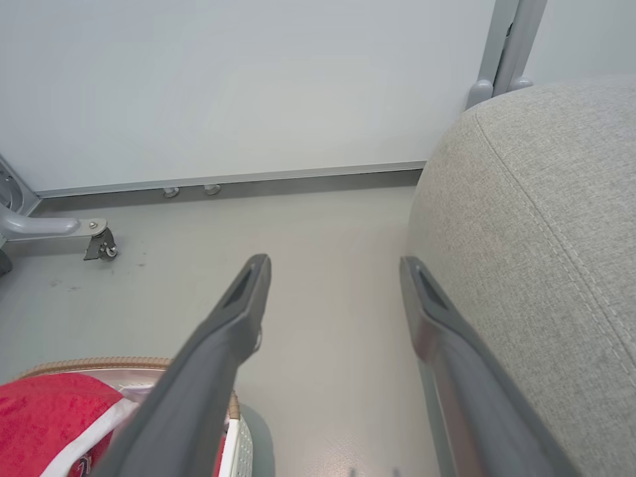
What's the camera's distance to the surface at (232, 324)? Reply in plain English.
About 8.2 cm.
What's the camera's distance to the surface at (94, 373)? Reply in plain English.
About 36.7 cm.
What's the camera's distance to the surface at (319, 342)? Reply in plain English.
About 51.1 cm.
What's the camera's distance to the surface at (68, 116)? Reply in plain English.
About 59.1 cm.
